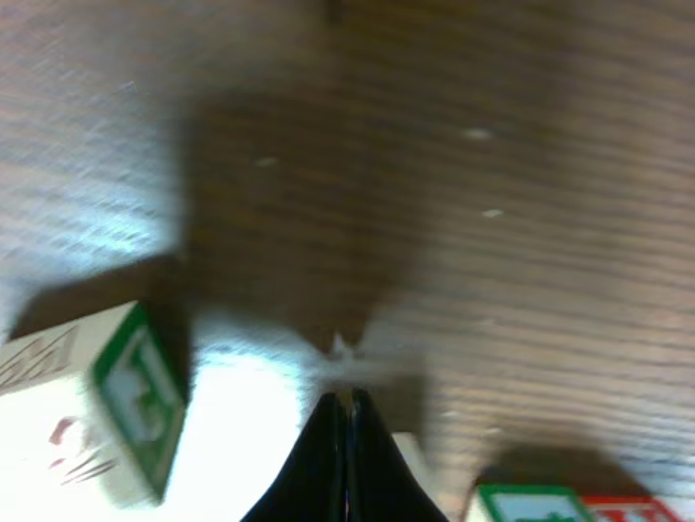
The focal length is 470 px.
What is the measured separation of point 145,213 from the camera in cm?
9.5

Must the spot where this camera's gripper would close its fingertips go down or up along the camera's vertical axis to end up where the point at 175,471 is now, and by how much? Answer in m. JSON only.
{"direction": "down", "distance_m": 0.018}

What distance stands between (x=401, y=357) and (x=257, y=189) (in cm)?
5.2

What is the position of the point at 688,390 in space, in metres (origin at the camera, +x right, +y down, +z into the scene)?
(0.093, 0.035, 0.129)

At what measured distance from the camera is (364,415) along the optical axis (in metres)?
0.08

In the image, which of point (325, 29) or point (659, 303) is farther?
point (659, 303)

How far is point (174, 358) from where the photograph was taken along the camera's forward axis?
105mm

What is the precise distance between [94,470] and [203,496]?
4.8cm

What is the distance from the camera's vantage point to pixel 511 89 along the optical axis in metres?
0.10

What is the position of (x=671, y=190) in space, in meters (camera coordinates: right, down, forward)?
(0.075, -0.016, 0.110)

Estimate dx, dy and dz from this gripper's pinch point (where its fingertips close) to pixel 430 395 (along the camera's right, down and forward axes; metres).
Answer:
(0.023, -0.001, 0.023)

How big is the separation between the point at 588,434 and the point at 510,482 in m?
0.03

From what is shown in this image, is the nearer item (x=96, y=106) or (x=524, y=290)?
(x=96, y=106)

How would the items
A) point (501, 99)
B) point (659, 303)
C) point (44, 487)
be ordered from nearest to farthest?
point (44, 487) < point (501, 99) < point (659, 303)

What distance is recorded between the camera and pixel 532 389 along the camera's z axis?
12.2cm

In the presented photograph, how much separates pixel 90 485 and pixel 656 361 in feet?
0.44

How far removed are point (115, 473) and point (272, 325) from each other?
0.04 metres

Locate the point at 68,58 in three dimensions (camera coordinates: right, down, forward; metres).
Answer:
(-0.052, -0.037, 0.085)

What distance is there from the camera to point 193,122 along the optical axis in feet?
0.30

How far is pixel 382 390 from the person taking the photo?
0.12 meters

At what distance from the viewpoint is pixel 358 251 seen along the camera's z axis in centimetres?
10.4

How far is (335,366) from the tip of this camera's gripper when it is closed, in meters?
0.02

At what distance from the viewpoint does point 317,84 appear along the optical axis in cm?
9.2

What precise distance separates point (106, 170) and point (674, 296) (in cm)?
13.6

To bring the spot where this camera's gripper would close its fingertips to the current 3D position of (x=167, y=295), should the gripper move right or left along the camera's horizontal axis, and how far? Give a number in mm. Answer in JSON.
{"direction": "left", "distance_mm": 37}

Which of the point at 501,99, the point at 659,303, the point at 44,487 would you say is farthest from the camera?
the point at 659,303

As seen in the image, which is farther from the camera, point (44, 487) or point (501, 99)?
point (501, 99)
